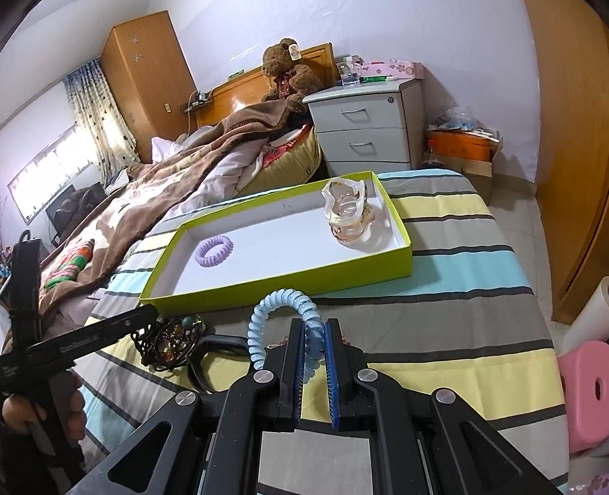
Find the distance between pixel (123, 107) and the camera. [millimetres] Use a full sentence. Looking through the camera, pixel (123, 107) is about 1762 mm away.
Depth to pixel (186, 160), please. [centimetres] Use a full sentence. The depth of pixel (186, 160) is 114.1 cm.
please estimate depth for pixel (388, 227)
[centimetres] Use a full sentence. The camera is separated from pixel (388, 227) by 25.2 cm.
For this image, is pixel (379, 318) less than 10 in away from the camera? Yes.
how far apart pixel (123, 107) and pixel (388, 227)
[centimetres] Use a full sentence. distance from pixel (123, 107) to pixel (388, 227) is roughly 282.3 cm
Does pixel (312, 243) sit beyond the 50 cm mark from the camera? No.
